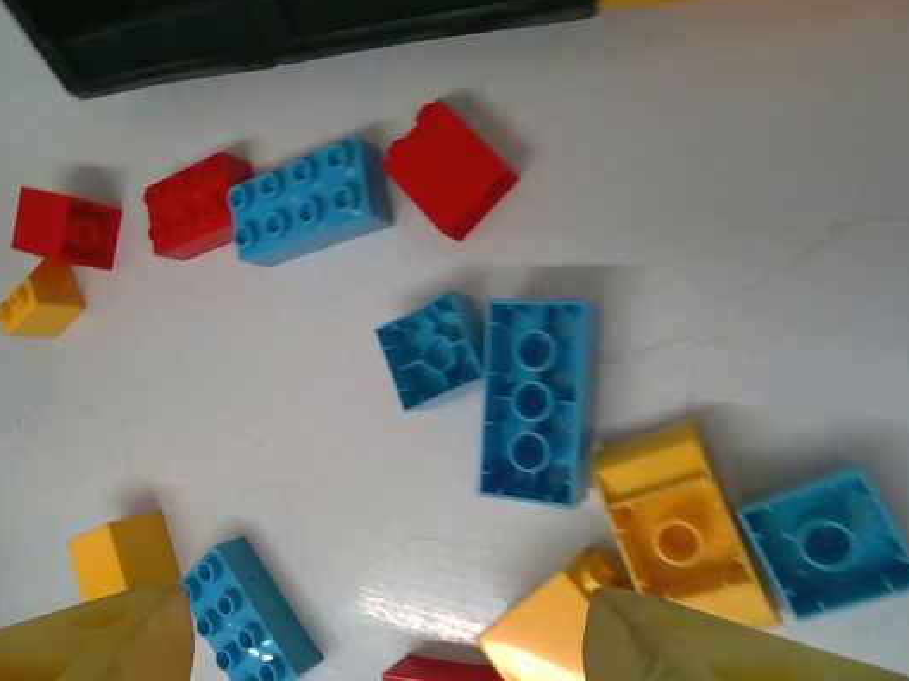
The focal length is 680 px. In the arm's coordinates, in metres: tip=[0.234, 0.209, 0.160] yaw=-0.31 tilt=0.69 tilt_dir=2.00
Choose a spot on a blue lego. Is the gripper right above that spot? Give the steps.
Blue lego: at (825, 537)
Where the gripper would land: (591, 497)
Gap right in the picture ≈ 0.060 m
Gap up in the picture ≈ -0.006 m
Picture right, in the arm's axes = (cos(yaw), sin(yaw)) = (cos(-0.31), sin(-0.31)) = (0.952, -0.305)
Picture up, in the arm's axes = (-sin(yaw), cos(yaw)) = (0.305, 0.952)
Move = gap right × picture right + gap up × picture up = 0.060 × (0.952, -0.305) + (-0.006) × (0.305, 0.952) = (0.055, -0.024) m
New position = tip + move = (0.234, 0.209) + (0.055, -0.024) = (0.289, 0.185) m
Distance to move = √(0.055² + (-0.024)²) = 0.060 m
Lined up (within 0.02 m)? 0.060 ≥ 0.02, so no
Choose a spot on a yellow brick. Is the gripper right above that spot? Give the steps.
Yellow brick: at (125, 554)
Where the gripper would land: (591, 497)
Gap right in the picture ≈ -0.201 m
Gap up in the picture ≈ -0.040 m
Picture right, in the arm's axes = (cos(yaw), sin(yaw)) = (cos(-0.31), sin(-0.31)) = (0.952, -0.305)
Picture up, in the arm's axes = (-sin(yaw), cos(yaw)) = (0.305, 0.952)
Move = gap right × picture right + gap up × picture up = -0.201 × (0.952, -0.305) + (-0.040) × (0.305, 0.952) = (-0.204, 0.023) m
New position = tip + move = (0.234, 0.209) + (-0.204, 0.023) = (0.030, 0.232) m
Distance to move = √((-0.204)² + 0.023²) = 0.205 m
Lined up (within 0.02 m)? 0.205 ≥ 0.02, so no
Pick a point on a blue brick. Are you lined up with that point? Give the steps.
Blue brick: at (263, 645)
Where the gripper would land: (591, 497)
Gap right in the picture ≈ -0.130 m
Gap up in the picture ≈ -0.070 m
Picture right, in the arm's axes = (cos(yaw), sin(yaw)) = (cos(-0.31), sin(-0.31)) = (0.952, -0.305)
Picture up, in the arm's axes = (-sin(yaw), cos(yaw)) = (0.305, 0.952)
Move = gap right × picture right + gap up × picture up = -0.130 × (0.952, -0.305) + (-0.070) × (0.305, 0.952) = (-0.145, -0.027) m
New position = tip + move = (0.234, 0.209) + (-0.145, -0.027) = (0.089, 0.182) m
Distance to move = √((-0.145)² + (-0.027)²) = 0.147 m
Lined up (within 0.02 m)? 0.147 ≥ 0.02, so no
